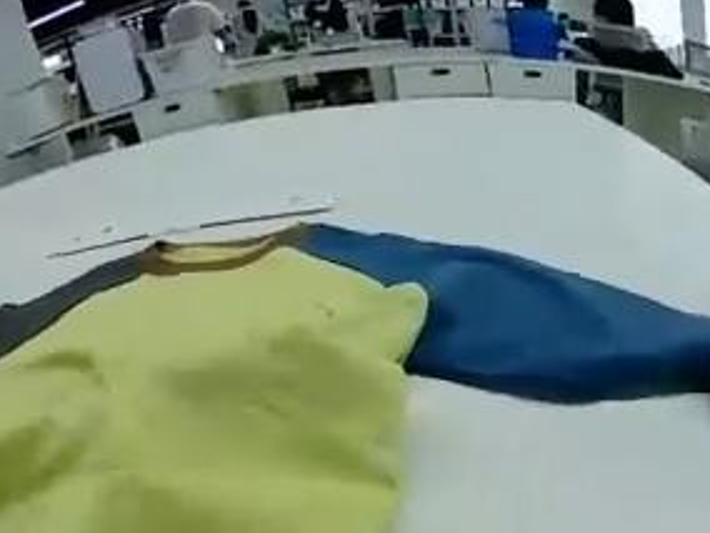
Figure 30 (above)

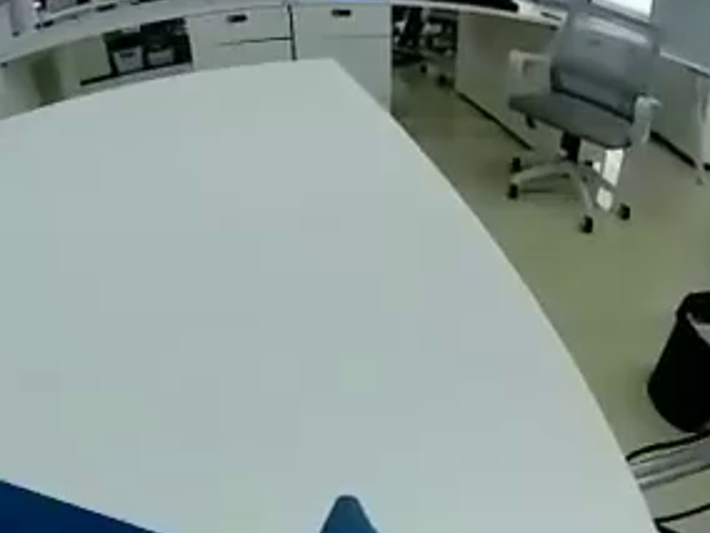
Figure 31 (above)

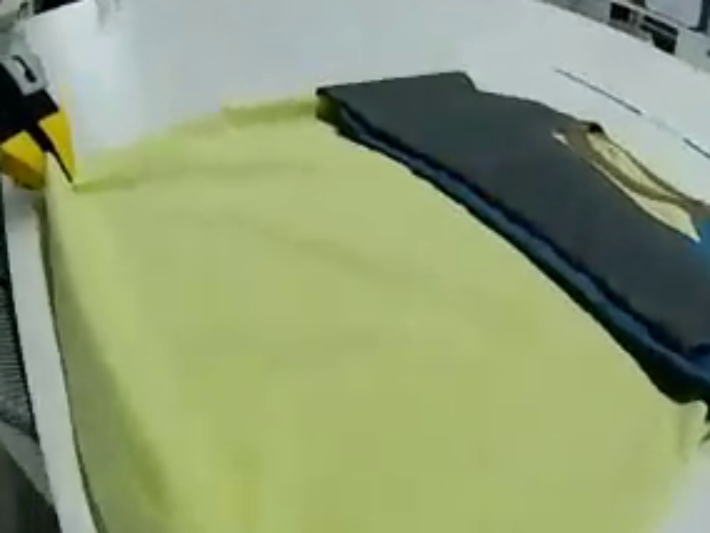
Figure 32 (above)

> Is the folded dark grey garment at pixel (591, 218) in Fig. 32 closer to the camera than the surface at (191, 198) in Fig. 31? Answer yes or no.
yes
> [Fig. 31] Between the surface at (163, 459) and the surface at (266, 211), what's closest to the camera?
the surface at (163, 459)
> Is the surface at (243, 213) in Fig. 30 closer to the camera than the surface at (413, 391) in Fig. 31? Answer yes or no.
no
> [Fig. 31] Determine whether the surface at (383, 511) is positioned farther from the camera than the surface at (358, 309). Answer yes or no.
no
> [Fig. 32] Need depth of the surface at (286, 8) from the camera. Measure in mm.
754 mm
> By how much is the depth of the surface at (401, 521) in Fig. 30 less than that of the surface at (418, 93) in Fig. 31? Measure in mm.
3326 mm
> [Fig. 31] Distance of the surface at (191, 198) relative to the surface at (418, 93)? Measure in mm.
3306 mm
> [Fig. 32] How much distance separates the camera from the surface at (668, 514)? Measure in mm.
138 mm
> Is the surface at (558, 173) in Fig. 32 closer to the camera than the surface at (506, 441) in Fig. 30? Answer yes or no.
no
